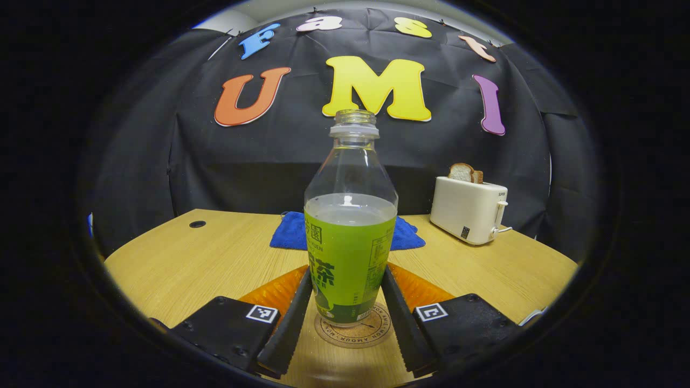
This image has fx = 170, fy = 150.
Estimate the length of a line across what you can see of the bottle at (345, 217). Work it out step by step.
Physical span ~ 5.3 cm
Opposite edges: (305, 216), (395, 219)
Span in pixels = sqrt((395 - 305)**2 + (219 - 216)**2) = 90 px
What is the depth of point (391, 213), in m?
0.095
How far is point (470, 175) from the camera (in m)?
0.335
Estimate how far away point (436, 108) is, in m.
0.414
